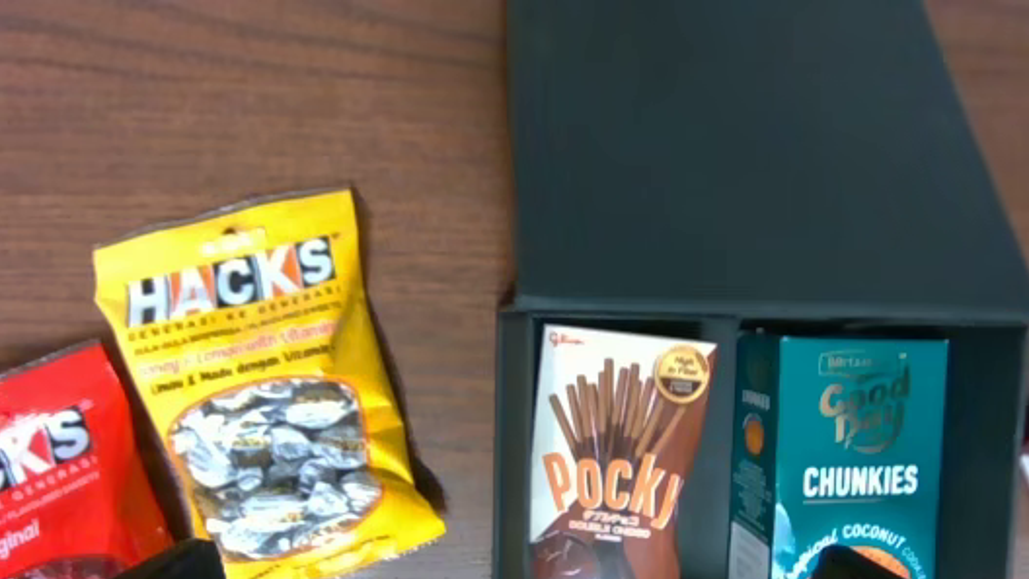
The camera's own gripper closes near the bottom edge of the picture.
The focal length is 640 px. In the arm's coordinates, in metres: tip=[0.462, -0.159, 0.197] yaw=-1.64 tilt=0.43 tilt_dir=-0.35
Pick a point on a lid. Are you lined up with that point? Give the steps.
Lid: pixel (755, 184)
Going straight down, the gripper lands at: (452, 405)
Offset right in the image ≈ 0.113 m
Offset up in the image ≈ 0.093 m
Image right, in the arm's axes = (cos(yaw), sin(yaw)) = (cos(-1.64), sin(-1.64)) = (-0.069, -0.998)
Image up, in the arm's axes = (-sin(yaw), cos(yaw)) = (0.998, -0.069)
Move = offset right × image right + offset up × image up = 0.113 × (-0.069, -0.998) + 0.093 × (0.998, -0.069) = (0.085, -0.119) m
Goal = tip + move = (0.462, -0.159) + (0.085, -0.119) = (0.547, -0.278) m
Distance to move = √(0.085² + (-0.119)²) = 0.146 m
Lined up (within 0.02 m)? 0.146 ≥ 0.02, so no
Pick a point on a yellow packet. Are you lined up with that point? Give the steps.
Yellow packet: pixel (230, 301)
Going straight down, the gripper lands at: (452, 405)
Offset right in the image ≈ -0.093 m
Offset up in the image ≈ 0.047 m
Image right, in the arm's axes = (cos(yaw), sin(yaw)) = (cos(-1.64), sin(-1.64)) = (-0.069, -0.998)
Image up, in the arm's axes = (-sin(yaw), cos(yaw)) = (0.998, -0.069)
Move = offset right × image right + offset up × image up = -0.093 × (-0.069, -0.998) + 0.047 × (0.998, -0.069) = (0.053, 0.090) m
Goal = tip + move = (0.462, -0.159) + (0.053, 0.090) = (0.515, -0.069) m
Distance to move = √(0.053² + 0.090²) = 0.104 m
Lined up (within 0.02 m)? 0.104 ≥ 0.02, so no
